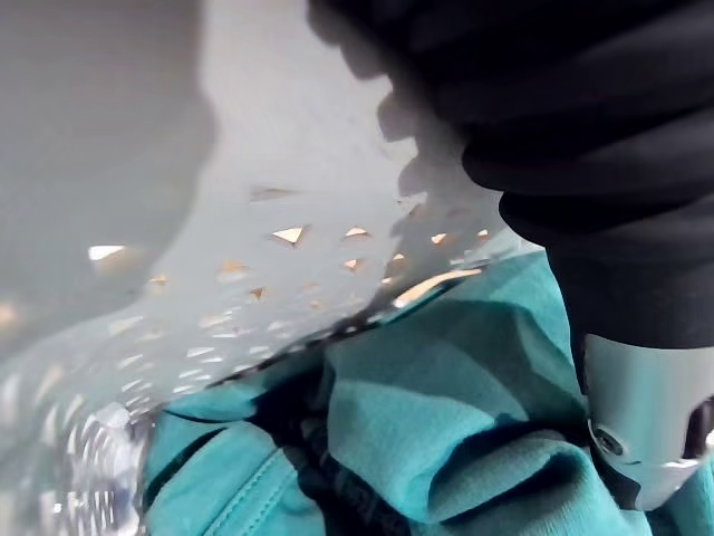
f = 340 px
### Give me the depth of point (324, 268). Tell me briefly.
Point (324, 268) appears at a camera distance of 9.3 centimeters.

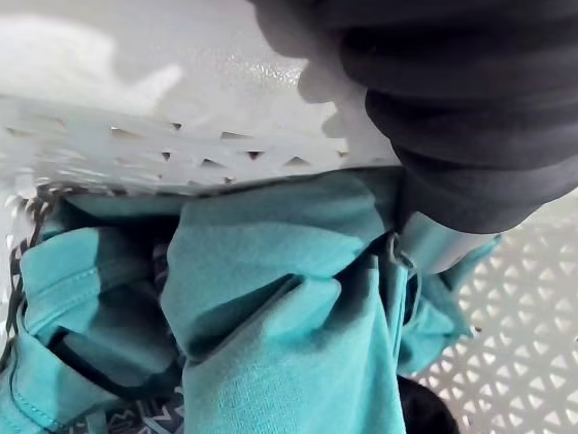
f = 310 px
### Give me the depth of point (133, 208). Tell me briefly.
Point (133, 208) appears at a camera distance of 13.3 centimeters.

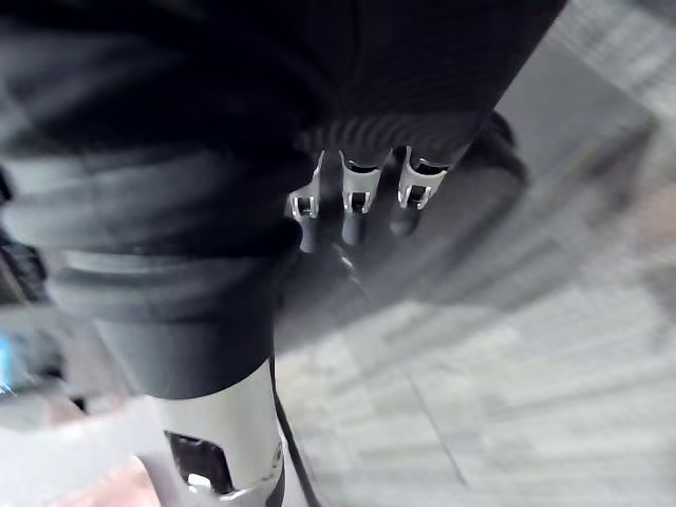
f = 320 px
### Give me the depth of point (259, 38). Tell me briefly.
Point (259, 38) appears at a camera distance of 4.0 centimeters.

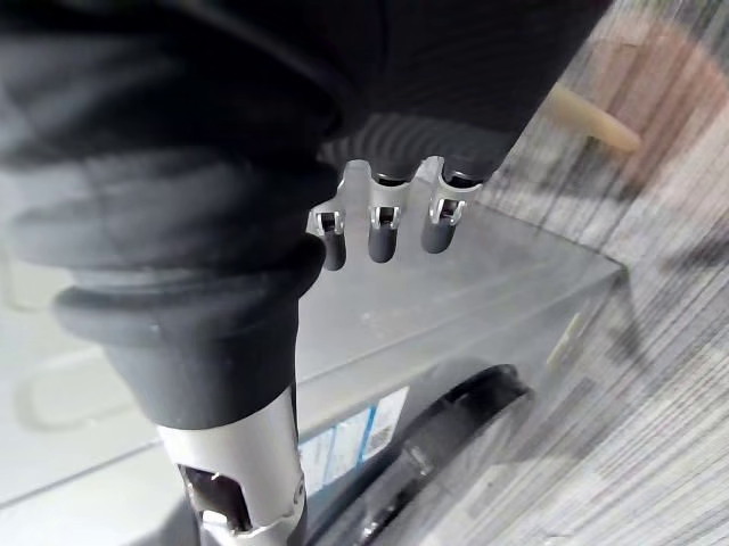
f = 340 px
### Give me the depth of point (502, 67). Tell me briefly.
Point (502, 67) appears at a camera distance of 6.8 centimeters.

